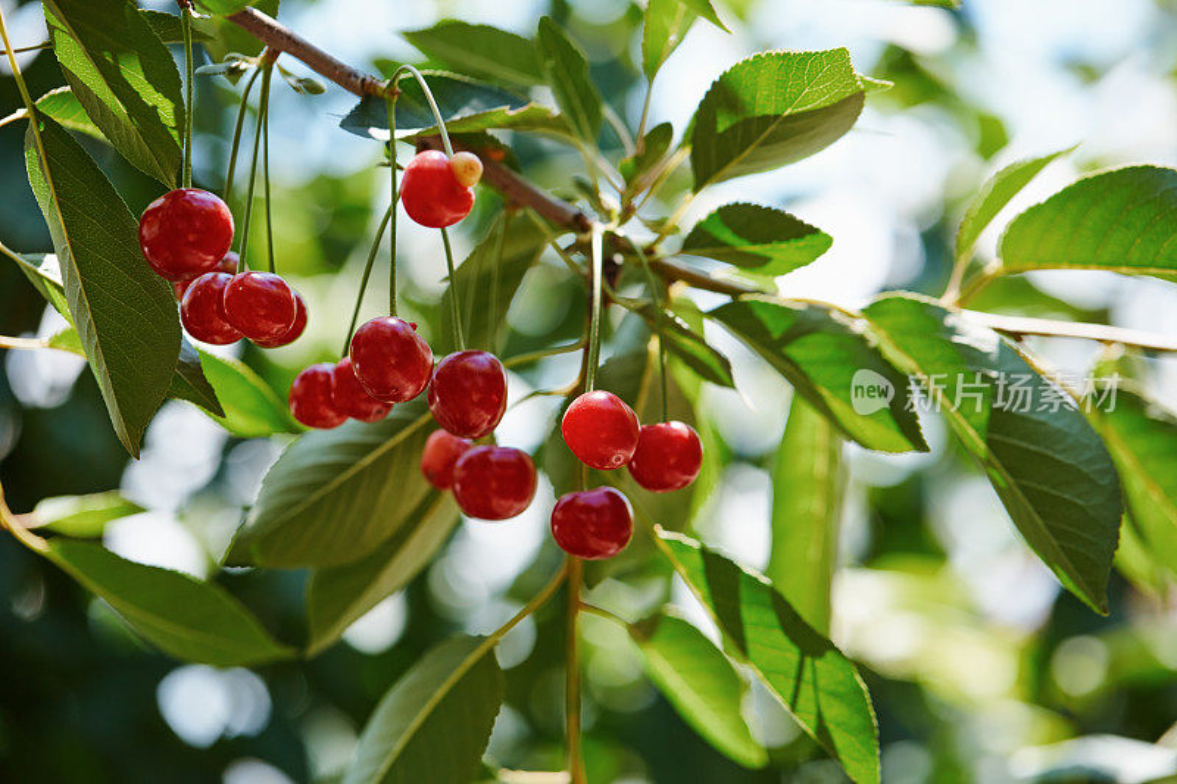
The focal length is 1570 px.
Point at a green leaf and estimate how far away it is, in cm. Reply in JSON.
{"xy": [105, 281], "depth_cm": 30.7}
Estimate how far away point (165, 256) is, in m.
0.30
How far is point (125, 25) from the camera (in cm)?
29.8
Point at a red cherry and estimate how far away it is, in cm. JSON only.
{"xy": [186, 233], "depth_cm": 30.4}
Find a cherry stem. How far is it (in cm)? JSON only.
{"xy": [395, 199], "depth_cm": 32.8}
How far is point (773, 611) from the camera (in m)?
0.38
